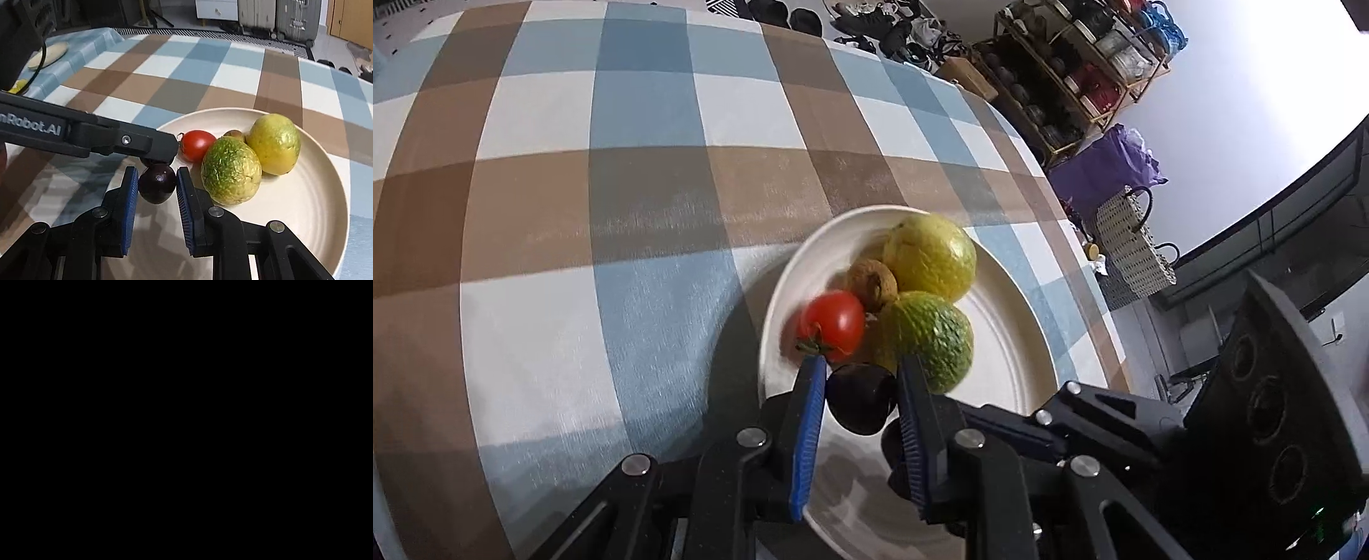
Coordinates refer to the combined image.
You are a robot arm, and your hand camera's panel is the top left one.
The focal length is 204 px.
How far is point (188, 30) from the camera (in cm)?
156.0
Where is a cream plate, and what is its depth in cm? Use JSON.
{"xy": [309, 213], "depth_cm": 12.0}
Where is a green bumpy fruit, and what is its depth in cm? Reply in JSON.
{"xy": [231, 170], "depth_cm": 12.4}
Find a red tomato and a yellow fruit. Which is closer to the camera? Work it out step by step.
Red tomato: at (196, 145), depth ~ 16.8 cm
Yellow fruit: at (274, 144), depth ~ 13.4 cm
Compare the depths: 13.4 < 16.8
Answer: yellow fruit
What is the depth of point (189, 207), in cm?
8.1
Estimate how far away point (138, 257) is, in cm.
12.9
